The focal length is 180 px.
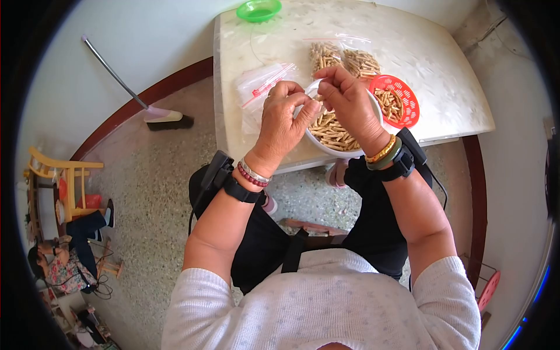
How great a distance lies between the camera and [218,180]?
0.930ft

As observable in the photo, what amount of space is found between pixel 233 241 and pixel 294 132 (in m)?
0.216

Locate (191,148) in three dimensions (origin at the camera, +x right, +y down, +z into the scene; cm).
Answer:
(-52.5, -17.4, 88.1)

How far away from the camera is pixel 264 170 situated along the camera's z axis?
27.5cm

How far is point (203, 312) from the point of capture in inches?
6.46

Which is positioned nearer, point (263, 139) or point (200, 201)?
point (263, 139)

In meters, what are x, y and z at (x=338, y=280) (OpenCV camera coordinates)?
(0.078, 0.154, 0.237)

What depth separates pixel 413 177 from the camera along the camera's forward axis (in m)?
0.224

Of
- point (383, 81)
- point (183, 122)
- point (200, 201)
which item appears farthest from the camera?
point (183, 122)

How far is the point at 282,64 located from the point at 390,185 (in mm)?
412

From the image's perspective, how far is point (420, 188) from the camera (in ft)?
0.718

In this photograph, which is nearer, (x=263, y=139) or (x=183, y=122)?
(x=263, y=139)

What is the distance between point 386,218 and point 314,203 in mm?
527

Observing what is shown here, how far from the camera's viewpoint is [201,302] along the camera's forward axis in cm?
17.6

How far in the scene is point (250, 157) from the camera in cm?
27.6

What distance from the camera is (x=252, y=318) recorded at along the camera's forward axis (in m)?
0.171

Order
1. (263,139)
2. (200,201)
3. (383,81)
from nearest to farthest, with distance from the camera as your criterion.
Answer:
(263,139)
(200,201)
(383,81)

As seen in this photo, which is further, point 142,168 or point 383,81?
point 142,168

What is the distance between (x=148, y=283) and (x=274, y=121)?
1.402m

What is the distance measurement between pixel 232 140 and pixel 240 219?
0.724 feet

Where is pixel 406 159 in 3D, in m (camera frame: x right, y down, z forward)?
(0.177, -0.031, 0.223)

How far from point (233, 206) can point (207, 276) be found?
0.397 feet

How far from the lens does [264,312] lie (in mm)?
187
